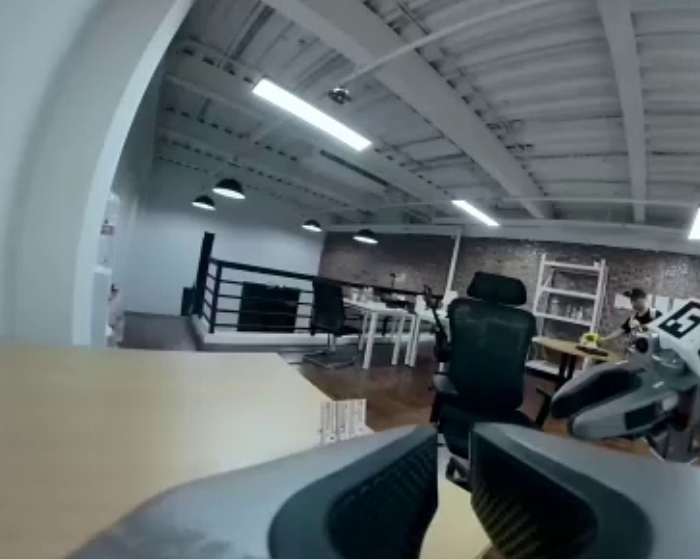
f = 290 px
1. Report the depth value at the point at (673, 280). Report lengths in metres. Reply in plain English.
The distance from the camera to the point at (673, 280) is 2.524m.
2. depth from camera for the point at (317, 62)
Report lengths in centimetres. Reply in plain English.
The z-distance from the camera to the point at (317, 62) is 253.7cm.
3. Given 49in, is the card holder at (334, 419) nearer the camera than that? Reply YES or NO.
YES.
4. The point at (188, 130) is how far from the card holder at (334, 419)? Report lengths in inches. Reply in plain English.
The card holder at (334, 419) and the point at (188, 130) are 208.8in apart.
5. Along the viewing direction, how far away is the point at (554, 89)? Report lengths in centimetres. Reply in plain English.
The camera sees the point at (554, 89) at a depth of 184.6cm.
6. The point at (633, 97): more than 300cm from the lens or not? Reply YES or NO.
NO.
